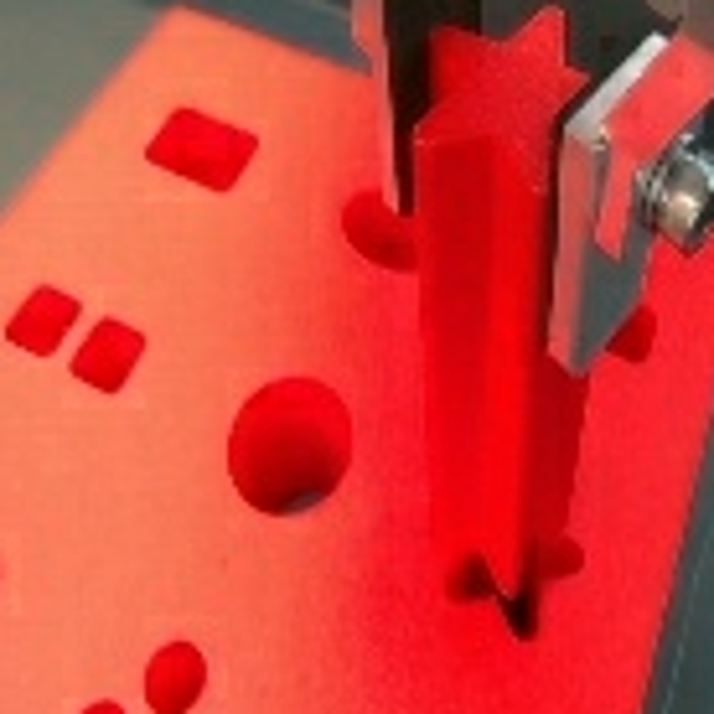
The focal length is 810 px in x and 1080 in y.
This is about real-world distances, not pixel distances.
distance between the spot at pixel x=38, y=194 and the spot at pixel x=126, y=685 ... 0.14 m
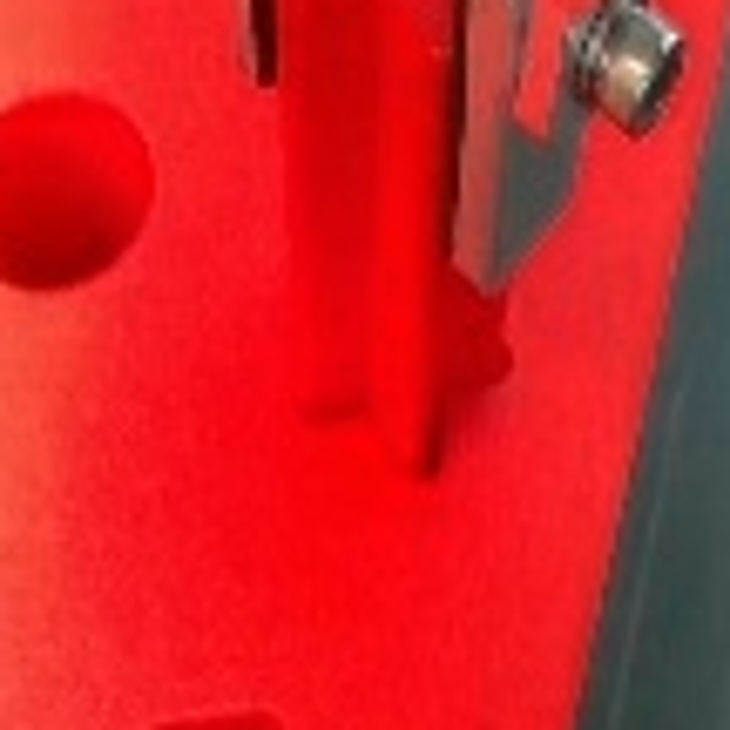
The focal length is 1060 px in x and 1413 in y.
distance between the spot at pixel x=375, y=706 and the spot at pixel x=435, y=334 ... 0.04 m
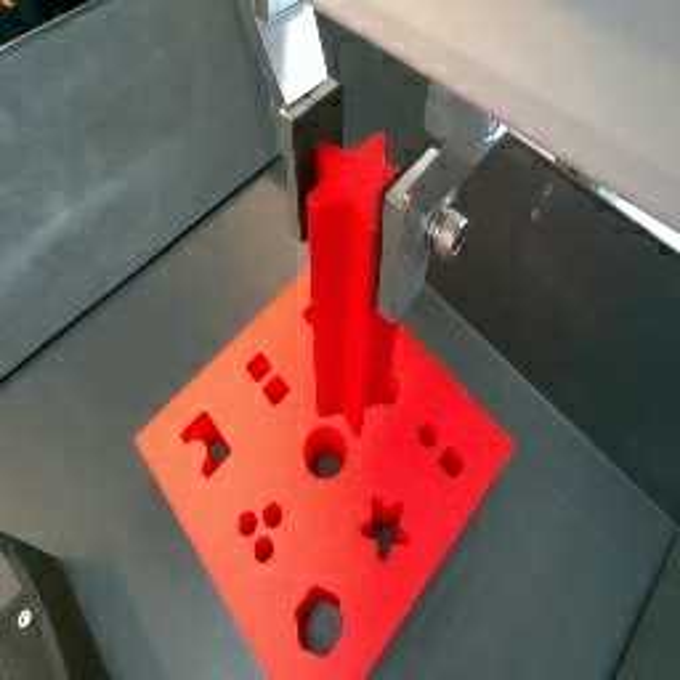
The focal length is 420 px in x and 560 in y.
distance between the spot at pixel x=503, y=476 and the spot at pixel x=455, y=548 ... 0.07 m
